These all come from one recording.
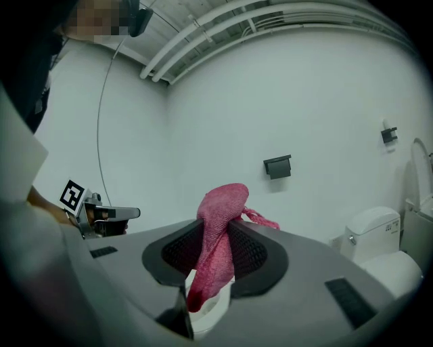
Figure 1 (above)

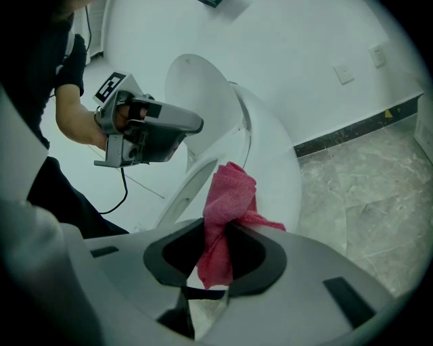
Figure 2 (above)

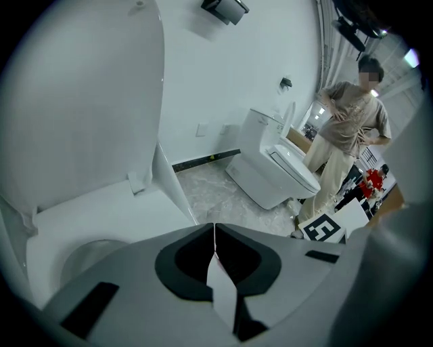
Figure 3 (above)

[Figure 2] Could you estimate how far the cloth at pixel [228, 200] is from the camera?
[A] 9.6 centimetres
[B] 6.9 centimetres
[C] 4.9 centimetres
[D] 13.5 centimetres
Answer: A
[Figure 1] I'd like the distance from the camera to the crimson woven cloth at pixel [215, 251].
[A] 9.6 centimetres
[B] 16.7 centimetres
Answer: A
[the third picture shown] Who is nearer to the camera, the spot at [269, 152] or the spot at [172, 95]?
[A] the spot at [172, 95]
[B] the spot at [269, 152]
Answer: A
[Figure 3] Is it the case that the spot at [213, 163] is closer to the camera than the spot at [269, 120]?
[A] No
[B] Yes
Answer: A
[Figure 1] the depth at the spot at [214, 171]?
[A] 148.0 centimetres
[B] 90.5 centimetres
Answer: B
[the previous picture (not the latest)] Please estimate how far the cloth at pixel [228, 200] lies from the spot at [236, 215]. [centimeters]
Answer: 1.6 centimetres
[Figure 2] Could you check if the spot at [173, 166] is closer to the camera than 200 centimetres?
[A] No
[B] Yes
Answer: B
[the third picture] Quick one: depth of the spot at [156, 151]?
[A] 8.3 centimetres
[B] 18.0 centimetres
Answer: B
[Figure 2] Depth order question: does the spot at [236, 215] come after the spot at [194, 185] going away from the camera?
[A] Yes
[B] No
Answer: B
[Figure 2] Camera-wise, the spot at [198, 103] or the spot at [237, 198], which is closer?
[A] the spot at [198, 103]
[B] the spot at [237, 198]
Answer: B
